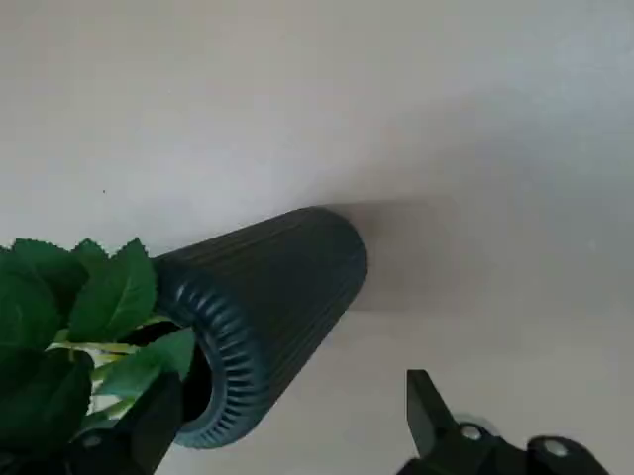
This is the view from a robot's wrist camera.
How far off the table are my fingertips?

I'd estimate 18.2cm.

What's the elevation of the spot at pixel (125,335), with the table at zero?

Its height is 21.0cm.

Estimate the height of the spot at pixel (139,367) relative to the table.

It's 21.5cm up.

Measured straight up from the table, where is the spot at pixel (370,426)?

It's 0.0cm up.

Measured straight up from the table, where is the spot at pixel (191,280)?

Its height is 19.2cm.

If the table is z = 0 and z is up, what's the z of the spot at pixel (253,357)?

Its height is 19.2cm.

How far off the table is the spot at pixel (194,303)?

It's 19.6cm up.

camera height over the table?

It's 31.0cm up.

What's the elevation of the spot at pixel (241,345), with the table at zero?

Its height is 19.3cm.

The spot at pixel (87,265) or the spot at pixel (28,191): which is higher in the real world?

The spot at pixel (87,265) is higher.

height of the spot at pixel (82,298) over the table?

Its height is 21.9cm.

